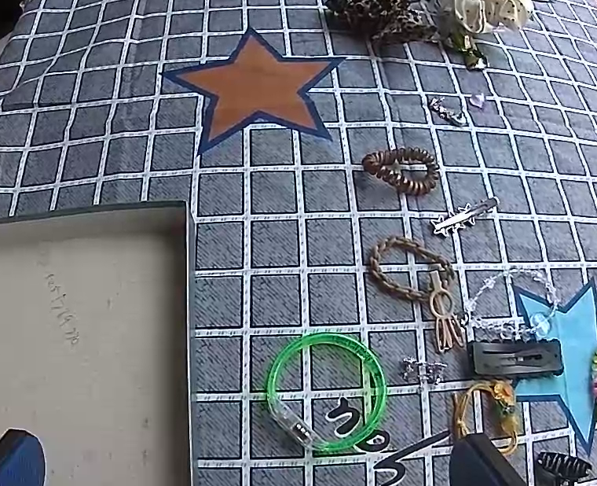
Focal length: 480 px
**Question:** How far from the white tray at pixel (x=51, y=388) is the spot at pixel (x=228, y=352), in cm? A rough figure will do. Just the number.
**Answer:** 12

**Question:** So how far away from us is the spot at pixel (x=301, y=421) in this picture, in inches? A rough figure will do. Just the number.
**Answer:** 11

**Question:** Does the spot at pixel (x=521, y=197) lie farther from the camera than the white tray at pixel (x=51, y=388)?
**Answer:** yes

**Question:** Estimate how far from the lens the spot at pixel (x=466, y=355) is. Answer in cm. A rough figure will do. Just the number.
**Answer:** 32

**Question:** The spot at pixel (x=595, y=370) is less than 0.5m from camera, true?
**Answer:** yes

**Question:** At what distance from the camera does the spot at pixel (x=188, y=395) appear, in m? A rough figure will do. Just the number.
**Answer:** 0.27

